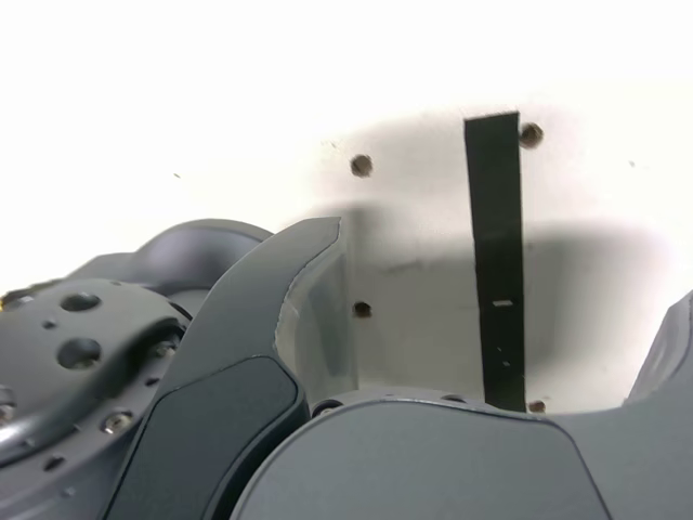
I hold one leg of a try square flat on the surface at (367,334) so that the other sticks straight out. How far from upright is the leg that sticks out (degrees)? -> 0
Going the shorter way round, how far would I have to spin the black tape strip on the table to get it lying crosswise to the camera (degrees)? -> 79
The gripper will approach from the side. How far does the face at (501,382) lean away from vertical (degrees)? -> 89
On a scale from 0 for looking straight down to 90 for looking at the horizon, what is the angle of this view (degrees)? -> 26
